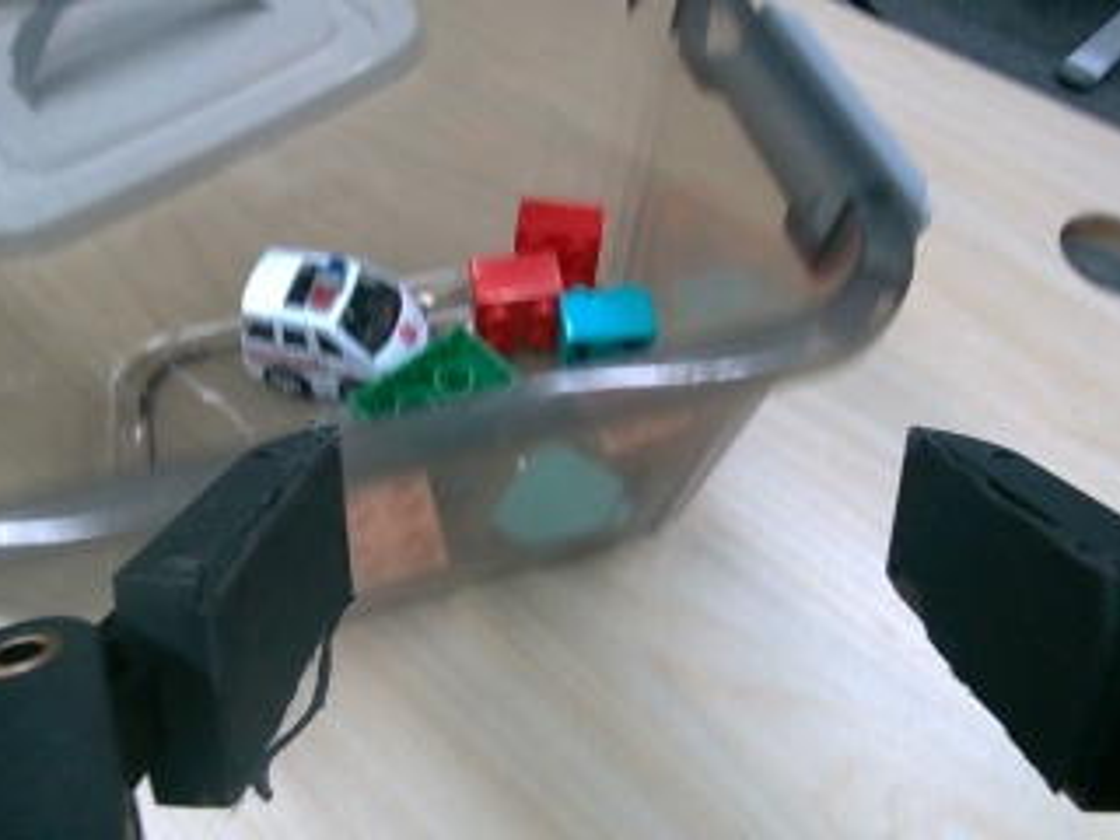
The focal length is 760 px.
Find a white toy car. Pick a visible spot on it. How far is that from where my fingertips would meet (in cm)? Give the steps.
Where the fingertips would meet: pixel (611, 464), depth ≈ 11.2 cm
White toy car: pixel (334, 330), depth ≈ 24.8 cm
Ahead = object depth - fingertip depth = 24.8 - 11.2 = 13.6 cm
Right of the fingertips ≈ -8.0 cm
Down from the fingertips ≈ -3.5 cm
Distance = sqrt(ahead^2 + right^2 + down^2) = sqrt(13.6^2 + (-8.0)^2 + (-3.5)^2) = 16.2 cm
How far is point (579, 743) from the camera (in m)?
0.225
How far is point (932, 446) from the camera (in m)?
0.090
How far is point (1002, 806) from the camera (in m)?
0.219
